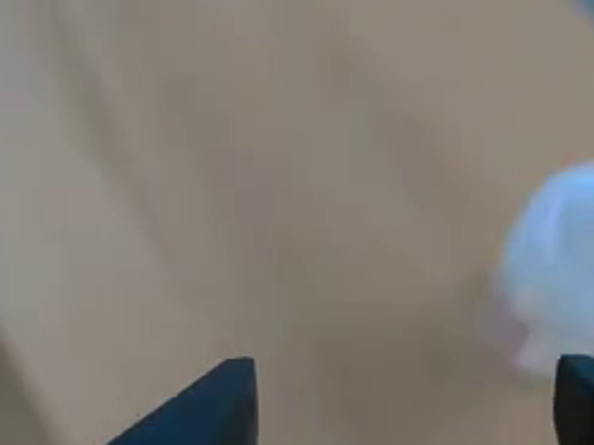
Is the spot at (99, 29) less than 50 cm away from where the picture was taken?
Answer: yes
Is the white-capped pale bottle @ (592, 259) less than 20 cm away from where the picture was taken?
Answer: yes
Is the spot at (408, 104) less than 60 cm away from where the picture was taken?
Answer: yes
Is the spot at (576, 317) less than 8 cm away from where the picture was taken?
Answer: no
Is the spot at (334, 104) less than 40 cm away from where the picture was taken?
Answer: yes
